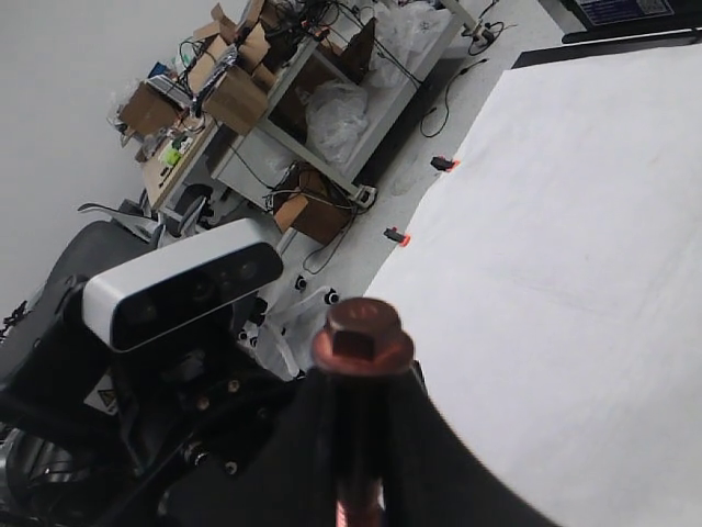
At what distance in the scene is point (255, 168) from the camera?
2499mm

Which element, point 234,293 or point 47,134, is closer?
point 234,293

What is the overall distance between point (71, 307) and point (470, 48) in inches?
96.65

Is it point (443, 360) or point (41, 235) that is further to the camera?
point (41, 235)

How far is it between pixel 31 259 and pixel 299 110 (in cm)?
219.7

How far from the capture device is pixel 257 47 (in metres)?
2.10

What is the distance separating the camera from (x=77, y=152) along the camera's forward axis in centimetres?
343.9

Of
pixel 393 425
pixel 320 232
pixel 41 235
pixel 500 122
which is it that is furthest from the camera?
pixel 41 235

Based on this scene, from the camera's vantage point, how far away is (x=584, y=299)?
48.9cm

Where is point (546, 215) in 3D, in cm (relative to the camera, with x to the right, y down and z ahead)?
(20.1, -2.6, 57.7)

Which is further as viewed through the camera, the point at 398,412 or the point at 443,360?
the point at 443,360

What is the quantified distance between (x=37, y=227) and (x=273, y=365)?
6.950 feet

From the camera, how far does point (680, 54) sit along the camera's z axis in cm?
55.3

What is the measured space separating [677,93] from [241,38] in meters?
1.93

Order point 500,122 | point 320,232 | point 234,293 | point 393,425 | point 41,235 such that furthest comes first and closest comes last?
point 41,235 > point 320,232 > point 500,122 > point 234,293 > point 393,425

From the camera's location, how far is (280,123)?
7.946ft

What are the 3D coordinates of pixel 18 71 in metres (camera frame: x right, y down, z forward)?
(-2.016, -0.994, 3.200)

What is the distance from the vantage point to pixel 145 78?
3462 millimetres

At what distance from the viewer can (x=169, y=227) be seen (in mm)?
2721

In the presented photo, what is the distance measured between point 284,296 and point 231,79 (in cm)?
105.1

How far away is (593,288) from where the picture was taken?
48.6 centimetres

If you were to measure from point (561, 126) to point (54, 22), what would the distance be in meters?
3.47

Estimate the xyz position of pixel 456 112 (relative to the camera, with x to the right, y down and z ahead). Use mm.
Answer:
(399, -522, 2204)
